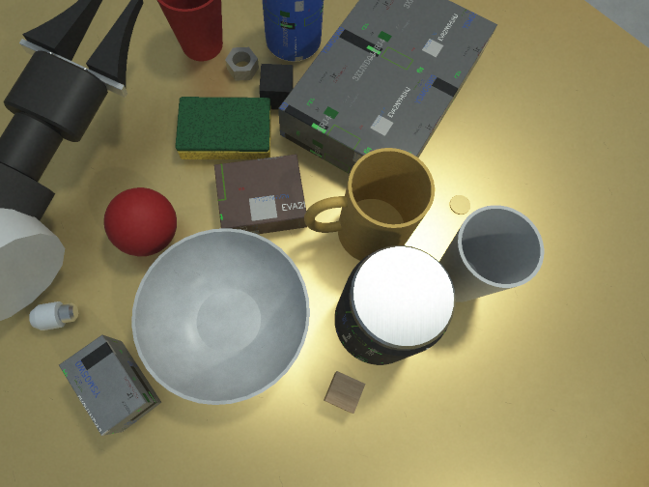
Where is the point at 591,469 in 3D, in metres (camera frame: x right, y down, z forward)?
(0.246, 0.208, 0.455)

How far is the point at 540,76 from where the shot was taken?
0.59 metres

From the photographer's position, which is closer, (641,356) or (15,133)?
(15,133)

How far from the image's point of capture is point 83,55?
56.1 cm

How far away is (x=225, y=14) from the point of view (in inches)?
23.20

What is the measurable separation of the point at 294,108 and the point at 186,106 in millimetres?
120

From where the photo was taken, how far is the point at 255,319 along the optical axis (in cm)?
47.5

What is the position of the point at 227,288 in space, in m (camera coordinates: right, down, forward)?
(-0.097, 0.045, 0.483)

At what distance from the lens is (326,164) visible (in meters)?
0.54

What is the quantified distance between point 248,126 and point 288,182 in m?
0.08

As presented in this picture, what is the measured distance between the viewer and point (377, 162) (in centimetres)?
44.0

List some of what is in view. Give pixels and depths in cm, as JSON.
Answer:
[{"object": "coin", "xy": [460, 204], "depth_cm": 52.7}, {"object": "bowl", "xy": [220, 316], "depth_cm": 47.4}, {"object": "nut", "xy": [241, 57], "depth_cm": 56.4}, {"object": "cup", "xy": [493, 252], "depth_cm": 46.5}]

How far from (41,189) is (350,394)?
1.080 feet

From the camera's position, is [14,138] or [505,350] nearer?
[14,138]

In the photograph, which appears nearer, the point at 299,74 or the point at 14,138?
the point at 14,138

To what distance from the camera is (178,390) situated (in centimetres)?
40.7

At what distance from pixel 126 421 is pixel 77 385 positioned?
0.05 metres

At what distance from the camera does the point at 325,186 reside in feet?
1.73
